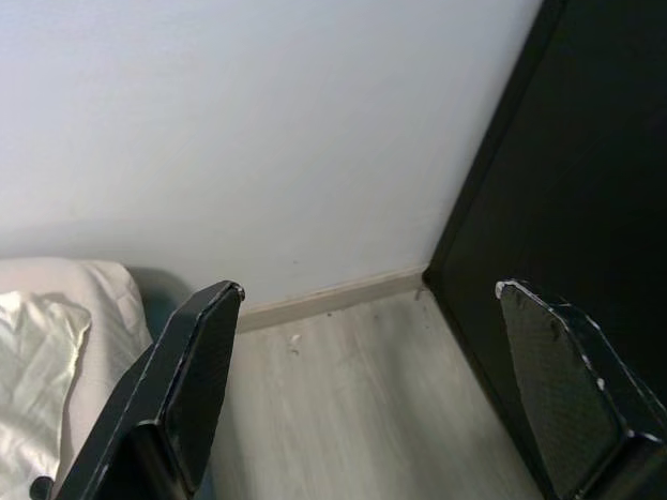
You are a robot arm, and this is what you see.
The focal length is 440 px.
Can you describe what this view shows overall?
The view looks down into the corner of a room, with a plain whitish wall, a pale wood-look floor and a tall black panel on the right. At the lower left is something covered in pale fabric with a lighter cloth on top. Two dark gripper fingers with worn edges reach in from the bottom, with nothing held between them.
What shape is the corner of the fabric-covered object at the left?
It is softly rounded.
what depth is the point at (105,344) at
46.6 centimeters
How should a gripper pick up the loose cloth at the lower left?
Pinch a raised fold or a free edge of the cloth and lift it slowly, so the fabric underneath isn't grabbed too.
